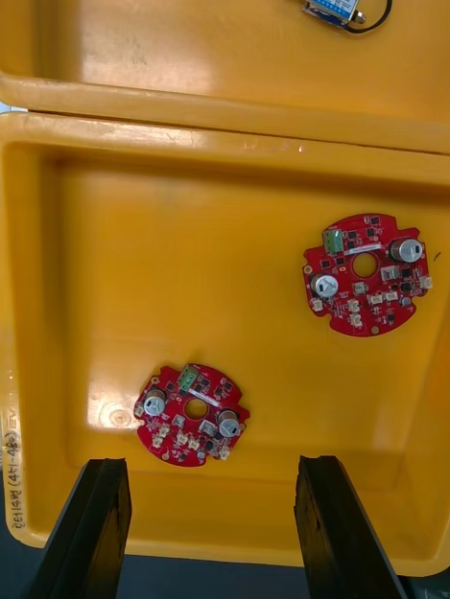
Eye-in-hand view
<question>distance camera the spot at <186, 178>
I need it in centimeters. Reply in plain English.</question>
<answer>Close to 26.3 centimetres.</answer>
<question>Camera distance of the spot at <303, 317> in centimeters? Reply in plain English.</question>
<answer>29.7 centimetres from the camera.</answer>
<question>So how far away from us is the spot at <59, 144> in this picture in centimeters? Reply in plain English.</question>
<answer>Around 19.8 centimetres.</answer>
